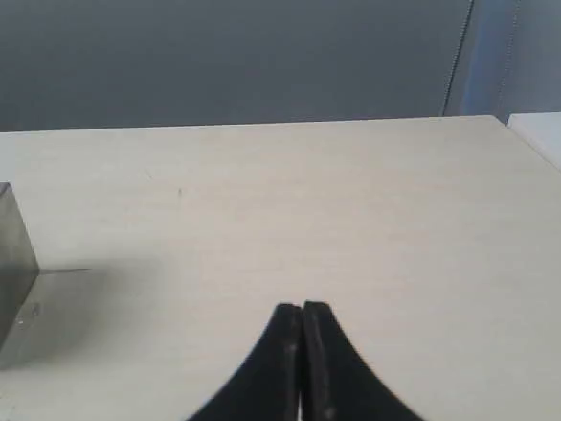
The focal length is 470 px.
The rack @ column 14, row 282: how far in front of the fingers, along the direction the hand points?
21.4 cm forward.
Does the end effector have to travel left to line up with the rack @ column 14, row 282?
Yes.
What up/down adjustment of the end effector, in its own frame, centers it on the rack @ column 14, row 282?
10.2 cm down.
